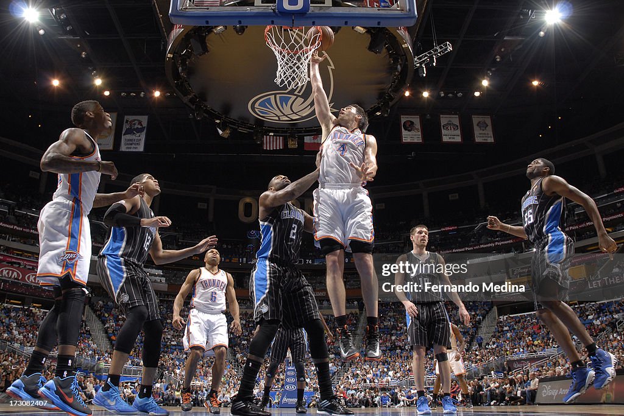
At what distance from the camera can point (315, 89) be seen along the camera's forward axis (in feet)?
15.9

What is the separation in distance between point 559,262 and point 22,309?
81.1 ft

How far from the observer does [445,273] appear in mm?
6785

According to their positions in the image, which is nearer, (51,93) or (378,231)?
(51,93)

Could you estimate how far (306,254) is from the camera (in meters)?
32.7

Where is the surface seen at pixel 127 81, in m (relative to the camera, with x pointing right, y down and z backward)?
(-7.91, -5.42, -19.41)

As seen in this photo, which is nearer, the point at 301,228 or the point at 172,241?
the point at 301,228

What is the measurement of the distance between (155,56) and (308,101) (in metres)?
9.28

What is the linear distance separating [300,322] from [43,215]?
98.5 inches

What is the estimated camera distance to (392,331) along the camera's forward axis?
86.0 feet

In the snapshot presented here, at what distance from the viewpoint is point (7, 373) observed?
47.9 ft

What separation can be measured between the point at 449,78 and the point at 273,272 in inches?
673

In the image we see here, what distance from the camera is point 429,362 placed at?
65.2ft

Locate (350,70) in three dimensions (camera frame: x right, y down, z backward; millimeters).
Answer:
(897, -3244, -10688)

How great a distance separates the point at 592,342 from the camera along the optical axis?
436 cm

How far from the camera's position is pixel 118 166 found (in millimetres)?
28281

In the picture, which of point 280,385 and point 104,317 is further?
point 104,317

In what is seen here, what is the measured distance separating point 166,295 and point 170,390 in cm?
1283

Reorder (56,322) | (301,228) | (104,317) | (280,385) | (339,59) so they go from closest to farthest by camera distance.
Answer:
(56,322)
(301,228)
(339,59)
(280,385)
(104,317)

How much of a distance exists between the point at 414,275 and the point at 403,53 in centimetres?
565

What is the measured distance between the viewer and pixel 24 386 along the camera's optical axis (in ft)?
11.3

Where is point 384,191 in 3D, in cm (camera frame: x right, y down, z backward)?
(514, -117, -3231)

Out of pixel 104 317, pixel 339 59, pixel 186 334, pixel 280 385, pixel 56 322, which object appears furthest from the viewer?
pixel 104 317
